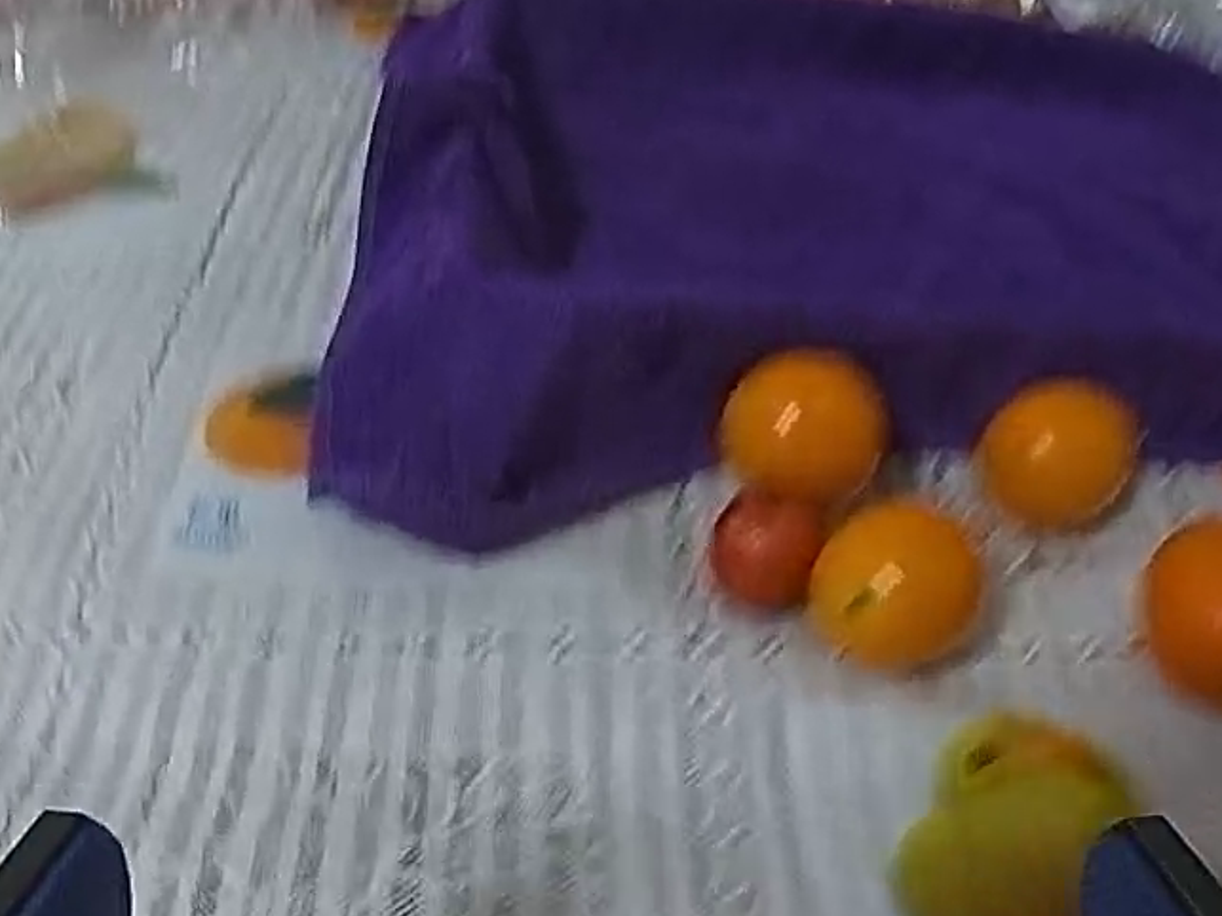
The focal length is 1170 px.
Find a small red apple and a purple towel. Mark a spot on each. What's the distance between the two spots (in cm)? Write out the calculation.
Small red apple: pixel (766, 542), depth ≈ 21.9 cm
Purple towel: pixel (618, 190), depth ≈ 33.3 cm
Gap in the image plane ≈ 10.0 cm
Depth gap = 33.3 - 21.9 = 11.4 cm
Total distance = √(gap in the image plane² + depth gap²) = √(10.0² + 11.4²) = 15.2 cm
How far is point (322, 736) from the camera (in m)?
0.199
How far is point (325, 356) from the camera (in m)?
0.260
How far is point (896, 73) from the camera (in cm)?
39.6
